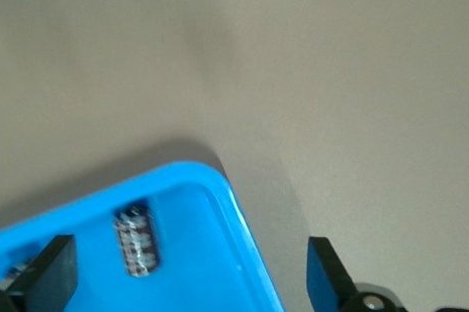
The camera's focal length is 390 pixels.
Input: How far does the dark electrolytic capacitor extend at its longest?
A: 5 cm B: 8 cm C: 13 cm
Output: A
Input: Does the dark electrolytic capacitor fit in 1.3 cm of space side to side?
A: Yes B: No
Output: B
